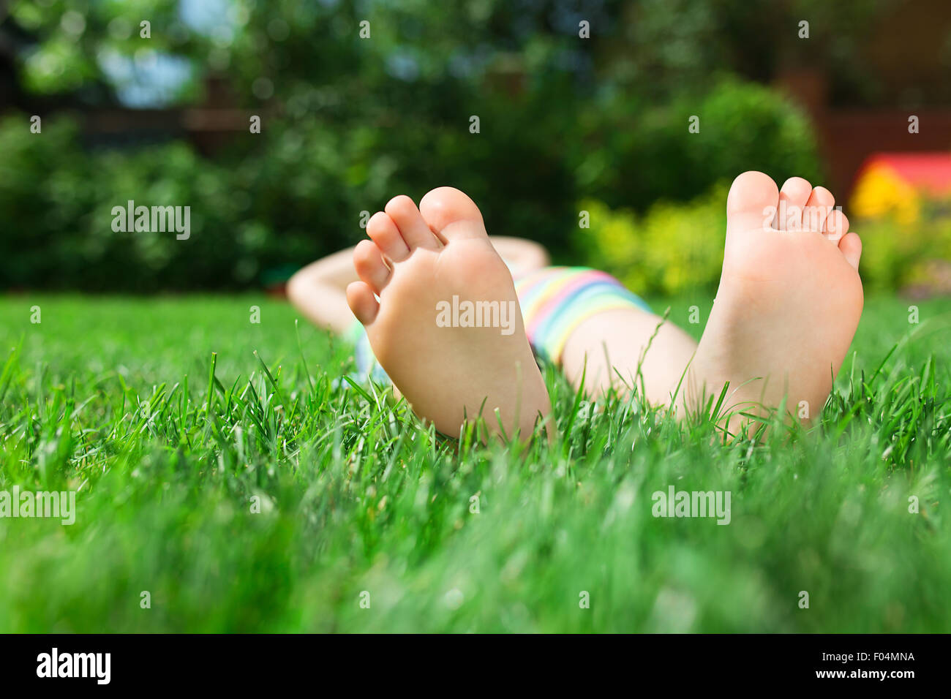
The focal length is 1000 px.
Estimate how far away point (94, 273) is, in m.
3.532
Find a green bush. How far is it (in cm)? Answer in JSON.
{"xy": [682, 157], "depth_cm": 417.6}
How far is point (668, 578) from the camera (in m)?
0.563
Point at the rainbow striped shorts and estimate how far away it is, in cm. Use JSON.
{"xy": [540, 310], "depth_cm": 107.4}
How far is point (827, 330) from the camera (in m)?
0.818
